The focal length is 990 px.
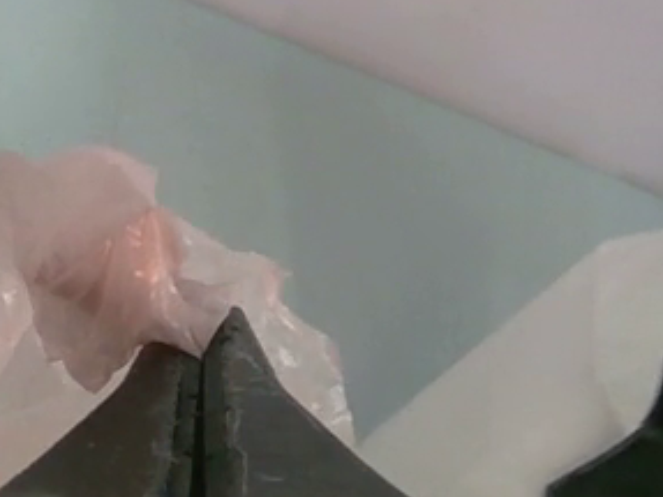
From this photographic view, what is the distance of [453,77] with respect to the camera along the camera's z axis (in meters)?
0.99

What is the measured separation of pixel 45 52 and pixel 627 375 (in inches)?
19.70

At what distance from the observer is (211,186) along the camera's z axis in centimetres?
78.1

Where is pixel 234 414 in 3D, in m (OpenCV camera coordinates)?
(-0.010, 0.017, 0.099)

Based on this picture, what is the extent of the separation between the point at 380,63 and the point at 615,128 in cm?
27.6

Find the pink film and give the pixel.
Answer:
(100, 260)

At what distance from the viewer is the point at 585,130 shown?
1.07 meters

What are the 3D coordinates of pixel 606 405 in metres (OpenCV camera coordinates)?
(0.121, 0.070, 0.465)

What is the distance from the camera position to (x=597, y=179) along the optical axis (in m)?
1.11

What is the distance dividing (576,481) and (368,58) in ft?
1.86

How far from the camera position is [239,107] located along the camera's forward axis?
0.84 m

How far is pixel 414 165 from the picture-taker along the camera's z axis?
94.0cm

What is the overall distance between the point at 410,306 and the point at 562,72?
30.6 centimetres

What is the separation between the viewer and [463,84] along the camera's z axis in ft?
3.27

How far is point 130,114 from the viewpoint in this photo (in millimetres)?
768
